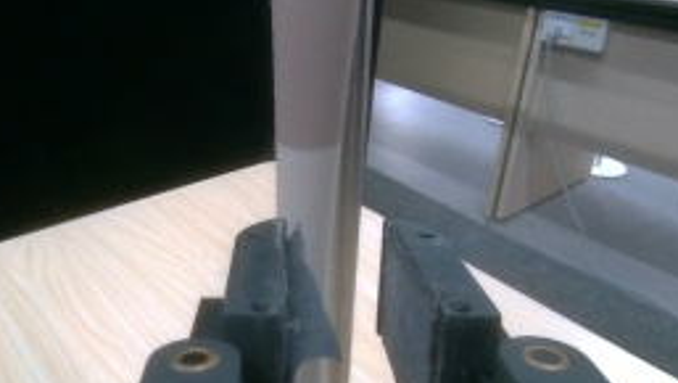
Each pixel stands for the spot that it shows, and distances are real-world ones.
Tell me how far it is between pixel (64, 323) and pixel (505, 379).
18.8 inches
In this image, is pixel (93, 262) over 30 inches away from the camera? (Y/N)
N
Report the depth value at pixel (663, 336).
55.8 inches
Tell me the distance from the camera to pixel (631, 170).
87.4 inches
What's the camera's distance to pixel (64, 323)?
18.2 inches
Does pixel (505, 379) lie beyond 2 inches of the camera? (Y/N)
Y
